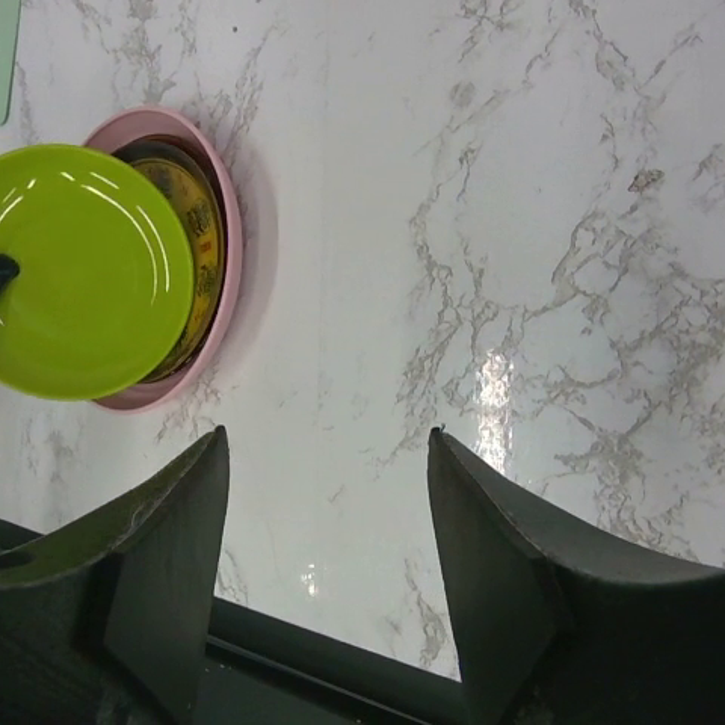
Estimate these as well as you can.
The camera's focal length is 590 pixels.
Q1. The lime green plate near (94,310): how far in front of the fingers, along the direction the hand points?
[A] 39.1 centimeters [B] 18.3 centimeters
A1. [B] 18.3 centimeters

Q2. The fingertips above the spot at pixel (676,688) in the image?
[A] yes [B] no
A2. [A] yes

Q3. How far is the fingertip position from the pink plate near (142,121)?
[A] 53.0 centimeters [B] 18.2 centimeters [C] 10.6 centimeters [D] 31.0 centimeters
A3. [D] 31.0 centimeters

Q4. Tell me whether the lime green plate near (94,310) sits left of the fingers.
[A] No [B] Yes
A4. [B] Yes

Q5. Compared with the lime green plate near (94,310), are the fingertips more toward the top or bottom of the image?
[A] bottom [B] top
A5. [A] bottom

